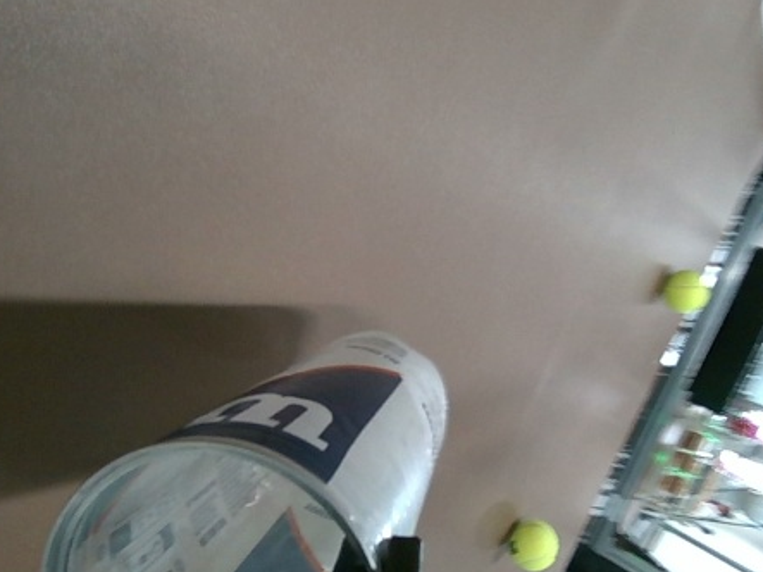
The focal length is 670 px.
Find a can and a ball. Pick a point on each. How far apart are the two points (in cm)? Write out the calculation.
Can: at (219, 522), depth ≈ 20.1 cm
Ball: at (533, 540), depth ≈ 90.4 cm
Difference in the image plane ≈ 29.6 cm
Depth difference = 90.4 - 20.1 = 70.3 cm
Distance = sqrt(difference in the image plane^2 + depth difference^2) = sqrt(29.6^2 + 70.3^2) = 76.3 cm
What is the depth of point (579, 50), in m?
0.46
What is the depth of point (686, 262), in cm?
114.2
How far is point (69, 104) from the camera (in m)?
0.20
